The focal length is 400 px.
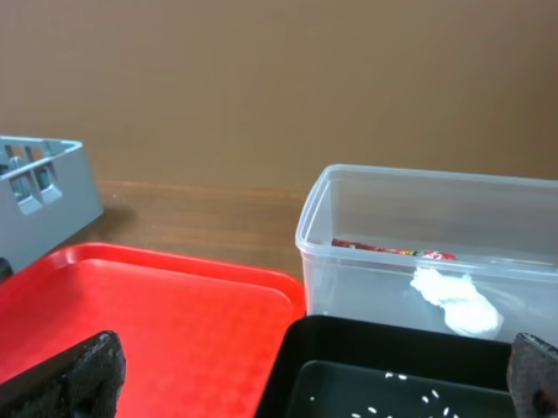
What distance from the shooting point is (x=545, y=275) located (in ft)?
0.82

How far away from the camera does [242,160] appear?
2.112 feet

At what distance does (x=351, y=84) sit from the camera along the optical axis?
0.55 m

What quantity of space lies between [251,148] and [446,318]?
416 millimetres

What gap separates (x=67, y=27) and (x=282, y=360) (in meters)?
0.58

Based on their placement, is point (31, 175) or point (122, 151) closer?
point (31, 175)

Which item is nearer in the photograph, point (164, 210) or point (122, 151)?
point (164, 210)

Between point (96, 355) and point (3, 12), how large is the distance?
72.0cm

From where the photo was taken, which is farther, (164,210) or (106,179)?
(106,179)

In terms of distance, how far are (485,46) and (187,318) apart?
485 mm

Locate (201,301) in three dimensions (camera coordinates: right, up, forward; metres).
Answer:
(-0.074, -0.091, 0.402)

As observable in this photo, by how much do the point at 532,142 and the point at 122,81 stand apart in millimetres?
608

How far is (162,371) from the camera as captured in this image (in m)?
0.33

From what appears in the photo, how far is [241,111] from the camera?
606mm

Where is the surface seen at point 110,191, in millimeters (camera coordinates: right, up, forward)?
(-264, 28, 660)

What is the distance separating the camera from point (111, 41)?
60.1cm

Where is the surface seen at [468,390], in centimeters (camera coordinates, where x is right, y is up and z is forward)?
(14.5, -13.8, 29.3)

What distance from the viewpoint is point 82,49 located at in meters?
0.62

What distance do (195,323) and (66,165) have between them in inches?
11.23

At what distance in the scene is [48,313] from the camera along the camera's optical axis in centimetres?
39.6

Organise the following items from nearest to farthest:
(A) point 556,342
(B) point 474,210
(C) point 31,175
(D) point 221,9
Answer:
1. (A) point 556,342
2. (B) point 474,210
3. (C) point 31,175
4. (D) point 221,9

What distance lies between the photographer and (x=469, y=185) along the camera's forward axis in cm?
40.9

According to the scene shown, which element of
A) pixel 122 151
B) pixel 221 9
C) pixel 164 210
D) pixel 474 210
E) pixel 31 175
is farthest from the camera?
pixel 122 151
